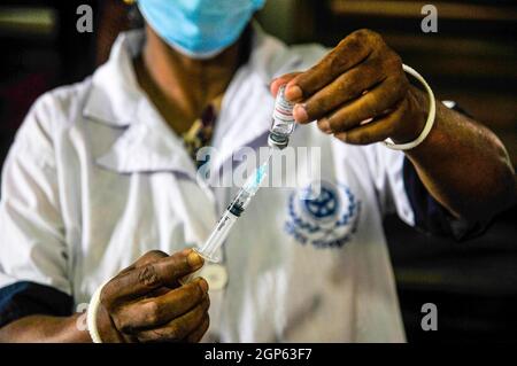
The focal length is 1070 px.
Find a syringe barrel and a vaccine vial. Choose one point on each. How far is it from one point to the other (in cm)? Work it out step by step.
Syringe barrel: at (217, 238), depth: about 83.2 cm
Vaccine vial: at (282, 122), depth: about 79.6 cm
Gap across the image: about 10.1 cm
Depth gap = 83.2 - 79.6 = 3.6 cm
Total distance = sqrt(gap across the image^2 + depth gap^2) = sqrt(10.1^2 + 3.6^2) = 10.7 cm
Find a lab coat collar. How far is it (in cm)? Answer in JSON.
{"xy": [154, 130], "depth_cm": 103.1}
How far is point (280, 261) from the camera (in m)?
0.993
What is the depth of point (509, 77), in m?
1.243
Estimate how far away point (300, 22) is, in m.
1.292
